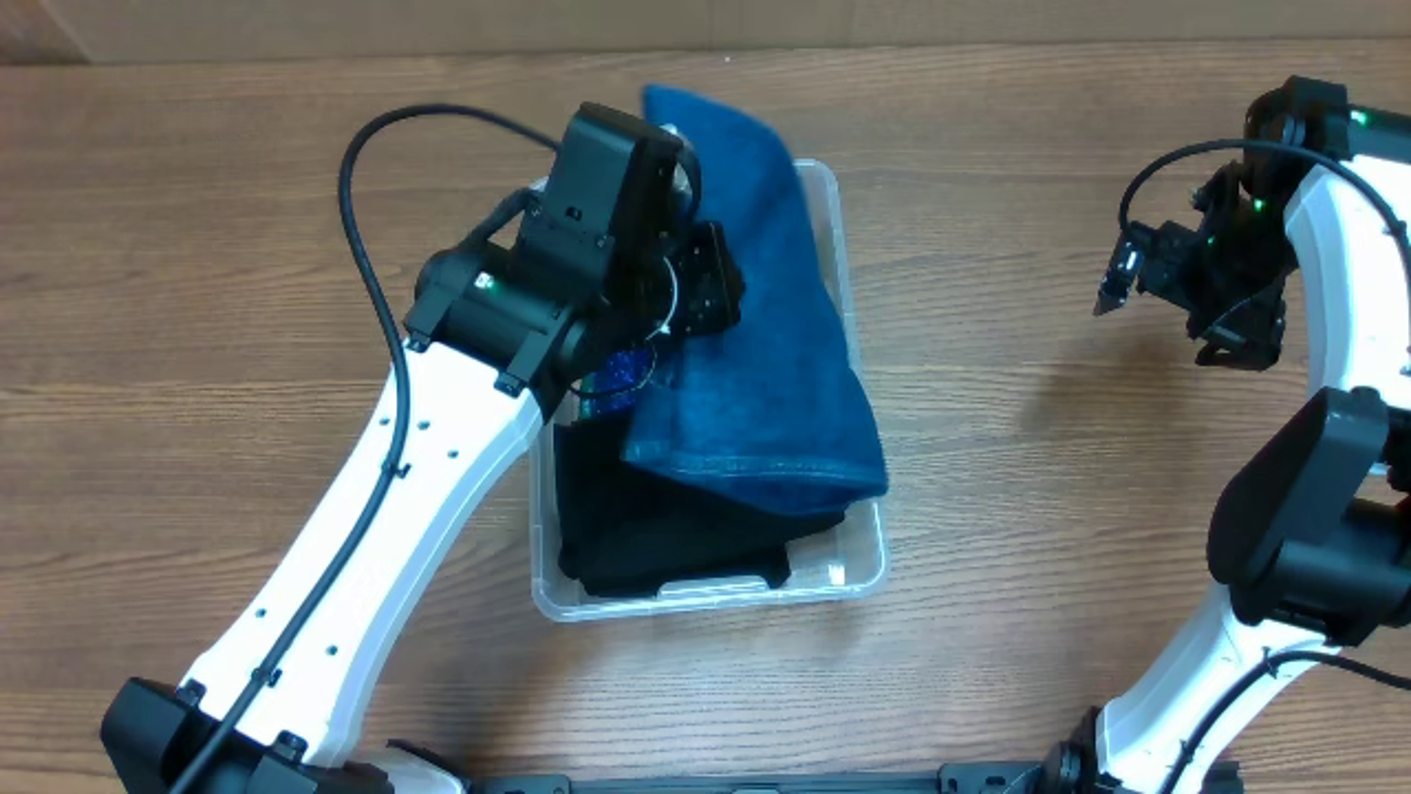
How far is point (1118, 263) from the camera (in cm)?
77.8
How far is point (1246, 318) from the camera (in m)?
0.75
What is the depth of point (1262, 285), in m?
0.70
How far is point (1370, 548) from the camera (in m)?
0.50
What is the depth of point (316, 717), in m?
0.39
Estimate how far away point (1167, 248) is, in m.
0.76
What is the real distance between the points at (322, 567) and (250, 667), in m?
0.05
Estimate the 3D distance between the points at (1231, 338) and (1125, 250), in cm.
10.2
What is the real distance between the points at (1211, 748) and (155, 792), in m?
0.58
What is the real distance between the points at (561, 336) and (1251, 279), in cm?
51.7
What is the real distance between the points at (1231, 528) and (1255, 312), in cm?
28.4
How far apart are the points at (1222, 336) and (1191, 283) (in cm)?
5.0
